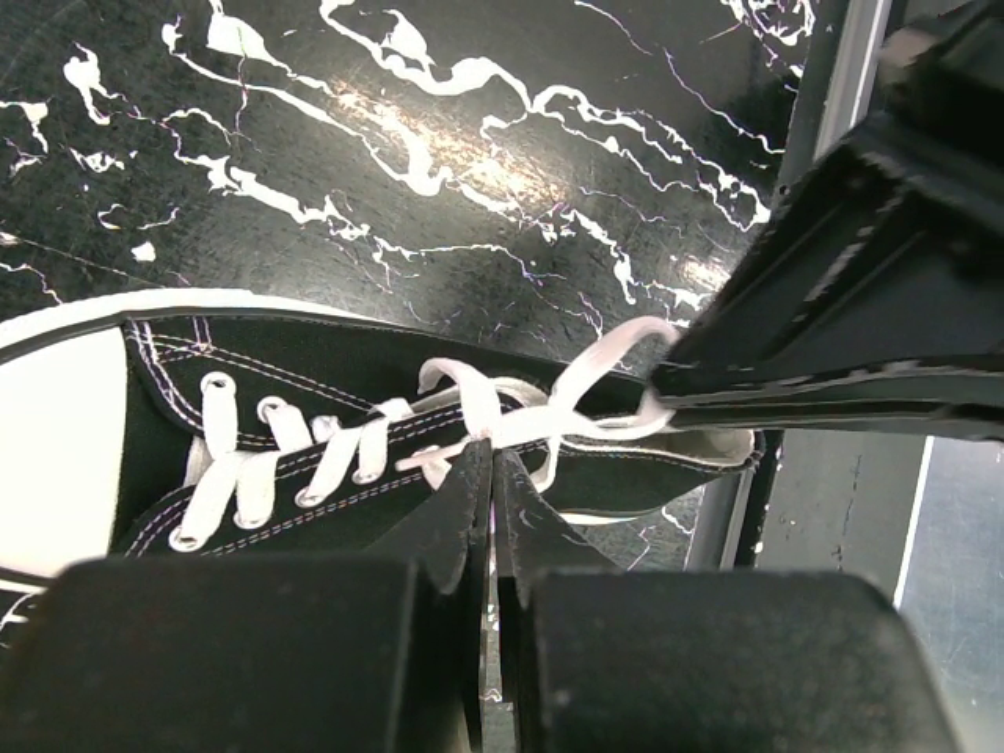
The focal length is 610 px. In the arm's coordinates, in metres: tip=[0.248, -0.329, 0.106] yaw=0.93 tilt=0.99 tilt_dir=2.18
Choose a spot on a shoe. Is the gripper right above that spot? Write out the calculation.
Shoe: pixel (207, 422)
Where the gripper would land: (394, 442)
Offset right in the image: about -0.064 m
Offset up in the image: about 0.009 m
Image right, in the arm's axes = (cos(yaw), sin(yaw)) = (cos(0.93), sin(0.93)) = (0.598, 0.802)
Image up, in the arm's axes = (-sin(yaw), cos(yaw)) = (-0.802, 0.598)
Move = offset right * image right + offset up * image up = -0.064 * (0.598, 0.802) + 0.009 * (-0.802, 0.598) = (-0.045, -0.046) m
Goal = tip + move = (0.248, -0.329) + (-0.045, -0.046) = (0.203, -0.375) m
Distance to move = sqrt((-0.045)^2 + (-0.046)^2) = 0.064 m
Lined up (within 0.02 m)? 0.064 >= 0.02, so no
